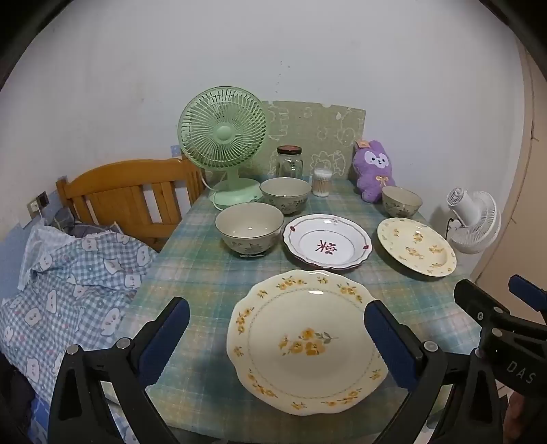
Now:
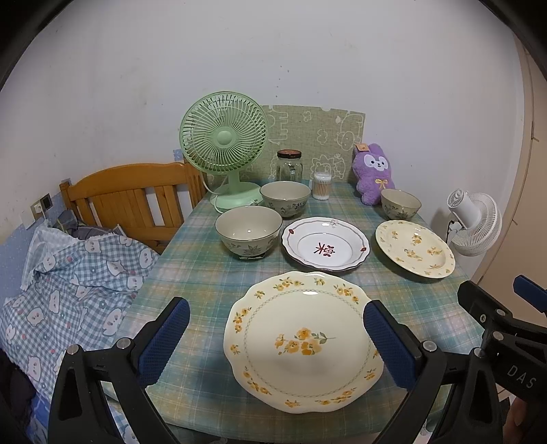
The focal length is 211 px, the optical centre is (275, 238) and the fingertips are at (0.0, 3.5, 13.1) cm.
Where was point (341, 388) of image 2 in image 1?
[347, 389]
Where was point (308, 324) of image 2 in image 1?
[312, 324]
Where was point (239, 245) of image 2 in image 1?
[240, 243]
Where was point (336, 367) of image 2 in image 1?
[341, 367]
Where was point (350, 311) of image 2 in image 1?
[354, 311]
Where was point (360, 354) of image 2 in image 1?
[364, 354]
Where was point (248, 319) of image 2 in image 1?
[250, 319]
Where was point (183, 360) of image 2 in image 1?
[184, 363]
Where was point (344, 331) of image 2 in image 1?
[348, 330]
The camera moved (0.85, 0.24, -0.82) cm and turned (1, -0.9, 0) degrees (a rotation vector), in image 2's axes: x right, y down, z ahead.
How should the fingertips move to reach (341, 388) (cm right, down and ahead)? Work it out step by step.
In image 1: (347, 389)
Lens distortion: too large to triangulate
Depth by eye ~ 18.9 cm
Right of the camera ~ 7.6 cm
Down from the camera ~ 17.4 cm
From the fingertips = (right, down, depth) - fingertips = (7.6, 17.4, 18.9) - (0.0, 3.5, 13.1) = (7.6, 13.9, 5.8) cm
Between the fingers? no
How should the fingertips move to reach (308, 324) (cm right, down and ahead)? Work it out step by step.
In image 1: (312, 324)
Lens distortion: small
Corrected for the turn = (312, 324) rotated by (-1, 0.9, 0) degrees = (316, 329)
Parallax in x = 316 - 308 = 8 px, too small to triangulate
Depth by eye ~ 28.0 cm
Right of the camera ~ 4.7 cm
Down from the camera ~ 12.3 cm
From the fingertips = (right, down, depth) - fingertips = (4.7, 12.3, 28.0) - (0.0, 3.5, 13.1) = (4.7, 8.8, 14.9) cm
Between the fingers? no
